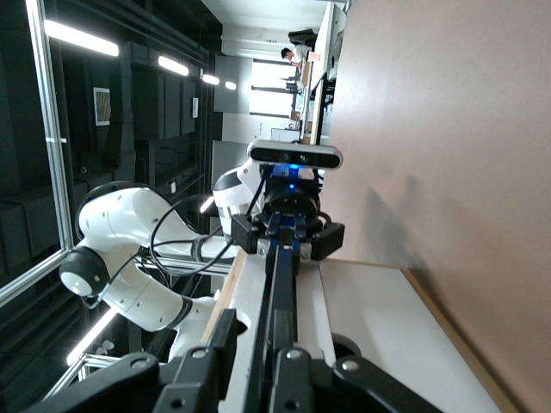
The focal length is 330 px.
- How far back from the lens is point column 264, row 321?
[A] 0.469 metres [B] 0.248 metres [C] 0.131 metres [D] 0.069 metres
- B
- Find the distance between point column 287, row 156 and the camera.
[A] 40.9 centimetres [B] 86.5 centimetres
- A
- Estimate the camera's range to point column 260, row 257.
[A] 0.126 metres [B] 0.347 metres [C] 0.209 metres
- B
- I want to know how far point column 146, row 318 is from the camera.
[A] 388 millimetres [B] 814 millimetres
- B
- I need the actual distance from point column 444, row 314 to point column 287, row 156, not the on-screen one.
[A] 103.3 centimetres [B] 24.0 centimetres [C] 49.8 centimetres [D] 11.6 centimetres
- B
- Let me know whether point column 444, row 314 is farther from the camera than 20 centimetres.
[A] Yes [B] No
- A
